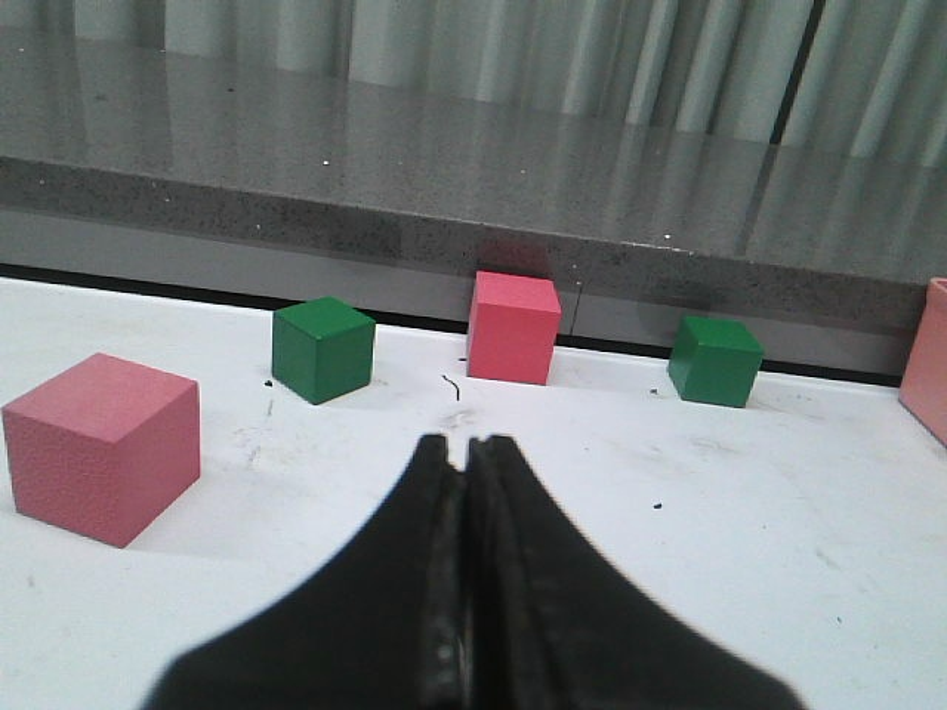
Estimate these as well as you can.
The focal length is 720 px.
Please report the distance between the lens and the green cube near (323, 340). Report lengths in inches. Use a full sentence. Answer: The green cube near (323, 340) sits 17.5 in from the camera.
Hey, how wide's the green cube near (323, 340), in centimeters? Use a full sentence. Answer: Edge to edge, the green cube near (323, 340) spans 6.3 cm.
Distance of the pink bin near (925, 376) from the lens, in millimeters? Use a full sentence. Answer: From the lens, the pink bin near (925, 376) is about 551 mm away.
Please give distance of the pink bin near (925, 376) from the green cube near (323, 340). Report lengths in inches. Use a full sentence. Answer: From the pink bin near (925, 376) to the green cube near (323, 340) it is 17.6 in.
